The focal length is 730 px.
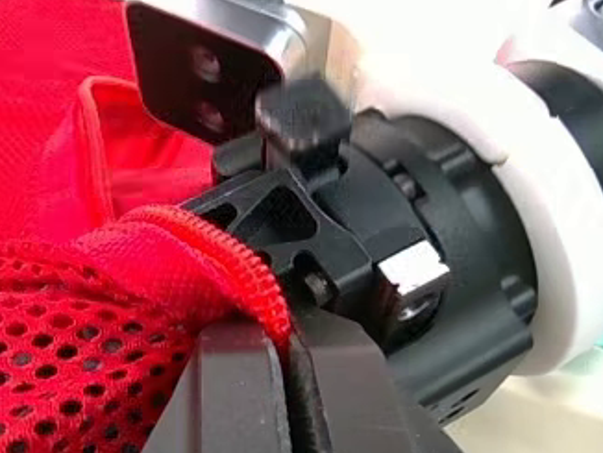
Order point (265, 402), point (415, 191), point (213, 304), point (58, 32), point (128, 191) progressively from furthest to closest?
1. point (58, 32)
2. point (128, 191)
3. point (415, 191)
4. point (213, 304)
5. point (265, 402)

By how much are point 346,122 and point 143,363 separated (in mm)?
51

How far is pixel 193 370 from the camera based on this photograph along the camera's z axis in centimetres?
8.0

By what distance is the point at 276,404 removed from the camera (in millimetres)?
72

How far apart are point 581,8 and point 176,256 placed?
0.321 feet

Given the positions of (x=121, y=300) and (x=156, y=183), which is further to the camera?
(x=156, y=183)

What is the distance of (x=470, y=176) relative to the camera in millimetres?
124

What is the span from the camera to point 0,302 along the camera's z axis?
9.9 centimetres

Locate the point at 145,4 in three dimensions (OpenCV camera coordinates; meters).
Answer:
(-0.031, -0.044, 0.144)

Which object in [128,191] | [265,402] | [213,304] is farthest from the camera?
[128,191]

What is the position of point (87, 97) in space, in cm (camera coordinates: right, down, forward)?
(-7.2, -4.4, 24.1)

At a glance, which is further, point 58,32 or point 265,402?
point 58,32

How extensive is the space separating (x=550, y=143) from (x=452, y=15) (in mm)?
395

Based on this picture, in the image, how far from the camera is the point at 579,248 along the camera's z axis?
12.1 cm

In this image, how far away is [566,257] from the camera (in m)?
0.120

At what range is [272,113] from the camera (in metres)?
0.122

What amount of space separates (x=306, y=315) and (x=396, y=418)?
1.23 inches

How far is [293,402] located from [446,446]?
0.059 feet

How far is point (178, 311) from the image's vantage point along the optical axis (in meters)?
0.096

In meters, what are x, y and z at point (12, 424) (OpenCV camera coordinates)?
(-0.035, 0.024, 0.085)

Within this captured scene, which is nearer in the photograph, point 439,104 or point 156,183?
point 439,104

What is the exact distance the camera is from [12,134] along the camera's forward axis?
0.250 m
